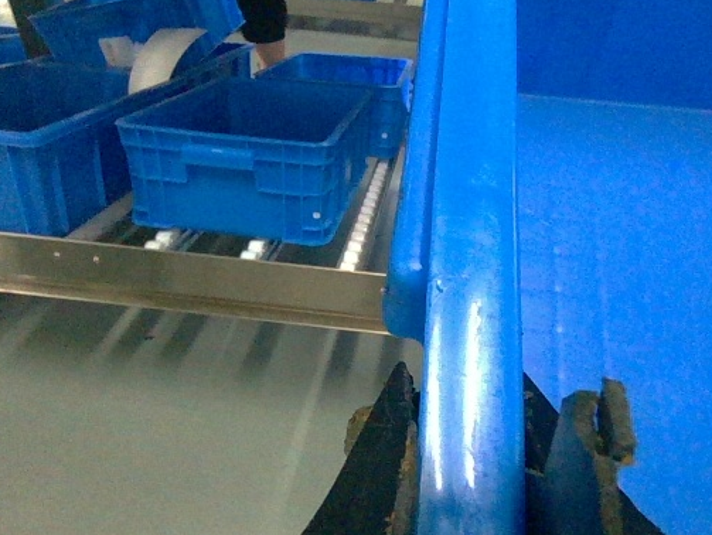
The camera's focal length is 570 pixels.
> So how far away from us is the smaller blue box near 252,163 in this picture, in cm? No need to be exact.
82 cm
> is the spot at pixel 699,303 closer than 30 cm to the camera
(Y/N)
Y
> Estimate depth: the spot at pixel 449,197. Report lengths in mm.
99 mm
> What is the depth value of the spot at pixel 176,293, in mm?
809 mm
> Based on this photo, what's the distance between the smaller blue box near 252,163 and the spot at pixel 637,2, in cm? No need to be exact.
63 cm
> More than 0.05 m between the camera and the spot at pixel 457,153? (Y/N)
Y
